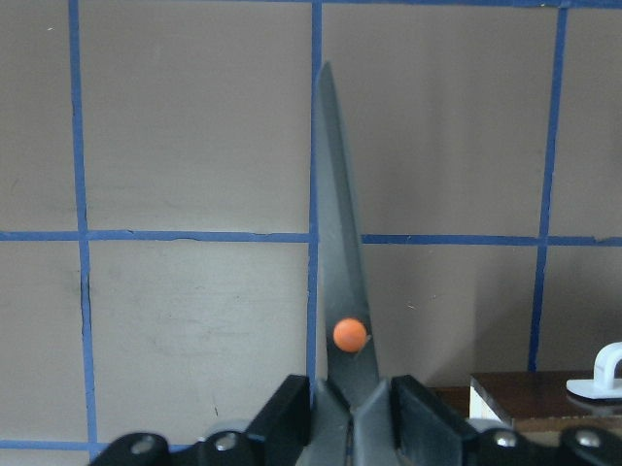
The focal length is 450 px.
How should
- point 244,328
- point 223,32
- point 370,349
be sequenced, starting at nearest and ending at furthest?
1. point 370,349
2. point 223,32
3. point 244,328

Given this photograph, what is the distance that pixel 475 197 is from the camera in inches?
18.36

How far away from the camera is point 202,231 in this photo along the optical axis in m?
0.47

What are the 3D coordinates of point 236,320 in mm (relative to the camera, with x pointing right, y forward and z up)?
(-84, 482, -95)

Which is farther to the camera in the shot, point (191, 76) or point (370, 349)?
point (191, 76)

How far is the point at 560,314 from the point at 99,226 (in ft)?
1.63

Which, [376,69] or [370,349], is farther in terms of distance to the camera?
[376,69]

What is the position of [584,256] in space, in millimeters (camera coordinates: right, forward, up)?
(284, 474, -26)

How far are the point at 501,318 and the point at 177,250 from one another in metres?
0.35

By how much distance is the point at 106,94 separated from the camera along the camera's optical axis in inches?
17.86

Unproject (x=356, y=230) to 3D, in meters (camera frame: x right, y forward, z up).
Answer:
(0.014, 0.156, 0.001)

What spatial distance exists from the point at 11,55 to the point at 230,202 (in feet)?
0.86

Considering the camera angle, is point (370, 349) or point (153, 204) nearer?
point (370, 349)

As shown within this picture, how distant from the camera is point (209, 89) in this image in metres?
0.45

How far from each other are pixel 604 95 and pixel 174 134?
0.44 metres

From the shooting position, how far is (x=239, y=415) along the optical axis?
1.624 ft

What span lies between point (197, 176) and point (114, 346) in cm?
20.6

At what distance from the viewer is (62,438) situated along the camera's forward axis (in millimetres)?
498

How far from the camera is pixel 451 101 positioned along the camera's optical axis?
45.5 cm

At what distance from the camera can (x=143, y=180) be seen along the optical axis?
0.46 m

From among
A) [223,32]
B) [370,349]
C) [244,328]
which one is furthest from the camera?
[244,328]

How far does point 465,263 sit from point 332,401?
14.57 inches

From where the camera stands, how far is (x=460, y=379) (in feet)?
1.61
